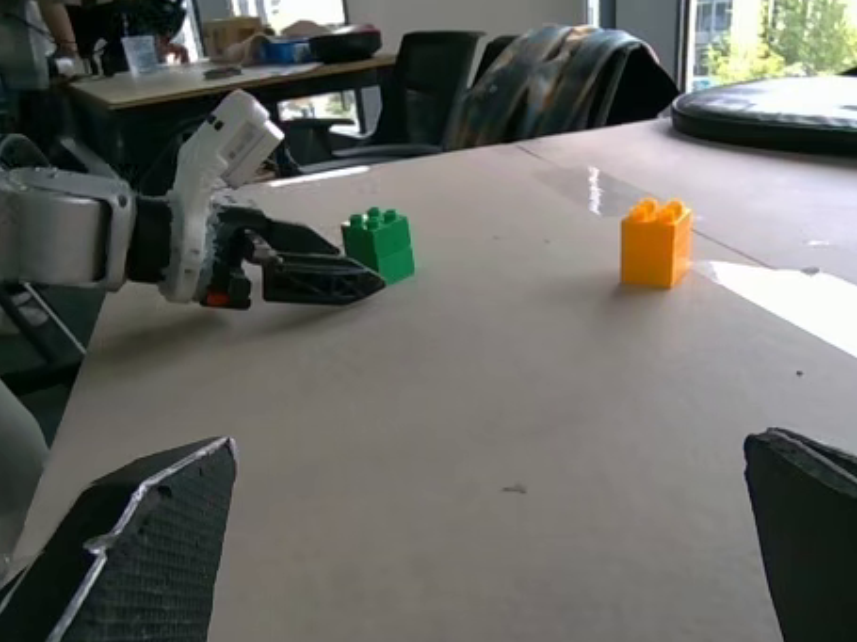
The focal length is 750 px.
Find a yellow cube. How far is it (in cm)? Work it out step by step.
Position in the image: (656, 232)
Edges: (655, 287), (658, 202)
Apparent size = sqrt((658 - 655)^2 + (287 - 202)^2) = 85 px
True size: about 5.0 cm
Distance = focal length * true size / apparent size = 750 * 5.0 / 85 = 44.1 cm
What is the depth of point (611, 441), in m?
0.291
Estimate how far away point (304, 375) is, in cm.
37.5
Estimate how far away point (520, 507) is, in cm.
26.3
